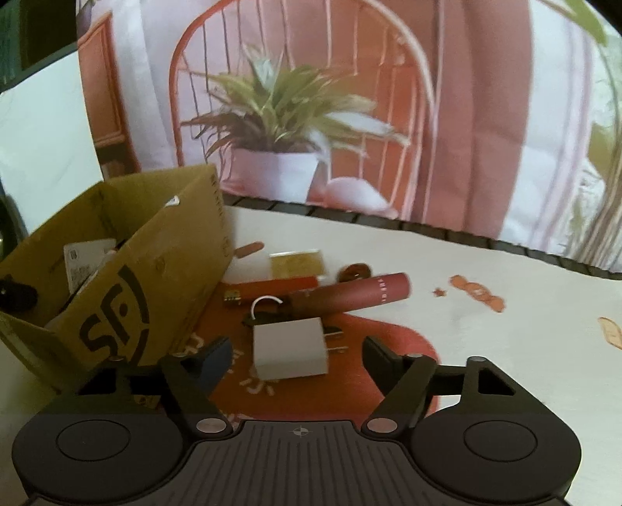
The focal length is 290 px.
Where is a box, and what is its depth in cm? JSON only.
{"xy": [139, 310], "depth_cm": 15.1}
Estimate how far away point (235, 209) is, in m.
0.399
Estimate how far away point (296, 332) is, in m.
0.189
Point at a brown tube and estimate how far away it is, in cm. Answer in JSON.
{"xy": [379, 290], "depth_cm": 22.2}
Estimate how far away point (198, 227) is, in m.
0.216
